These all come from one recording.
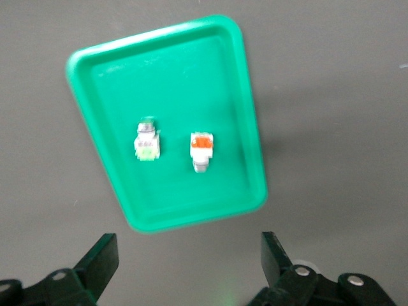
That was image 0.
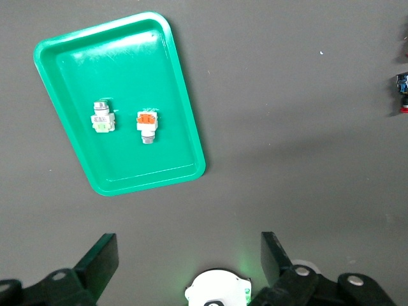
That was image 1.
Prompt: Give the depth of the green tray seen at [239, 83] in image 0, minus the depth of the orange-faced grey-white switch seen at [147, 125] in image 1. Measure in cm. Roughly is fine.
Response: -11 centimeters

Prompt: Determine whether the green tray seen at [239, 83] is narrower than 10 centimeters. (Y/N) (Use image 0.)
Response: N

